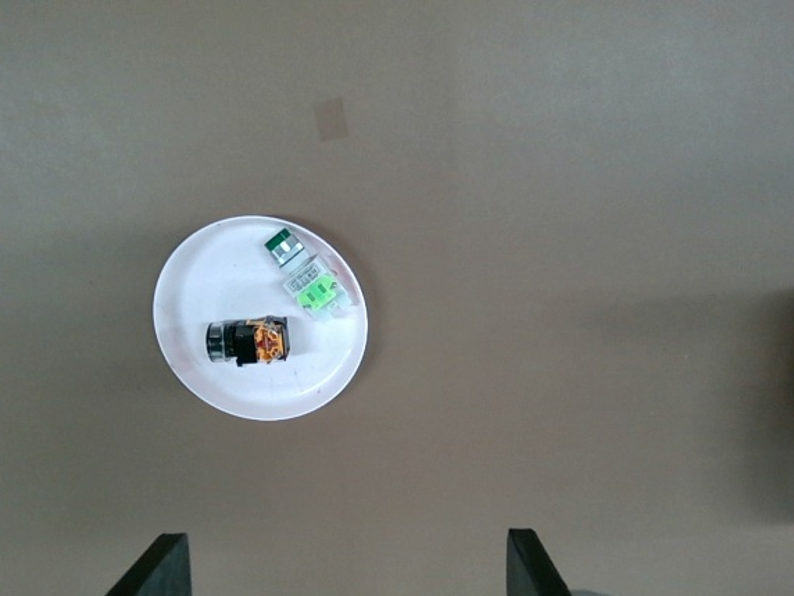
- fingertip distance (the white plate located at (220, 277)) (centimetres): 35.5
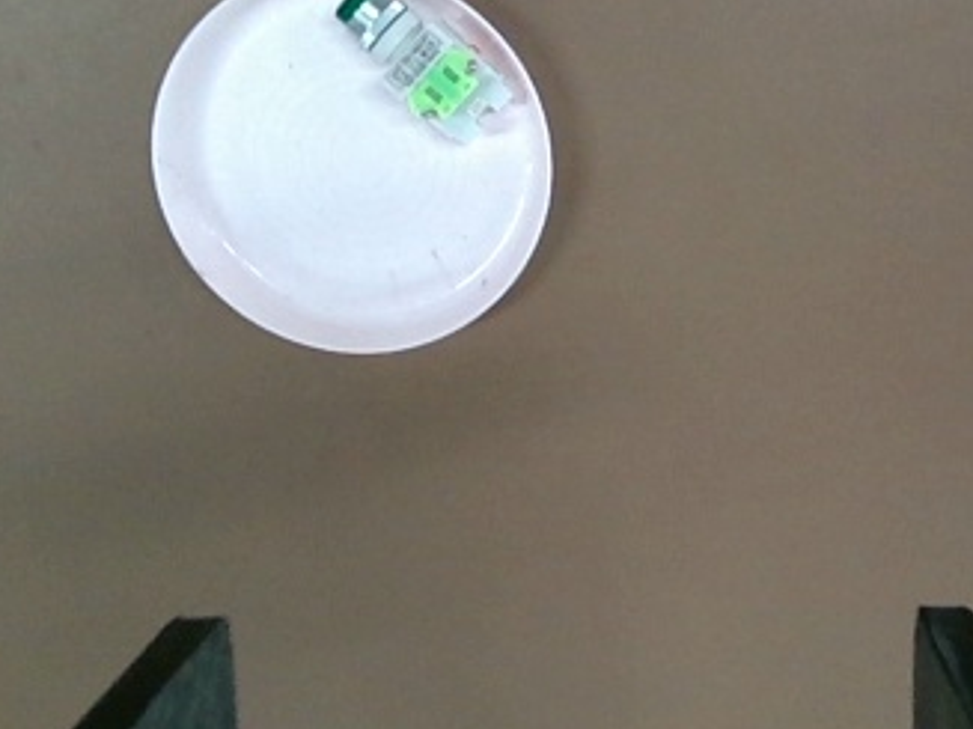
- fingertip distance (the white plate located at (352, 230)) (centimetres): 42.1
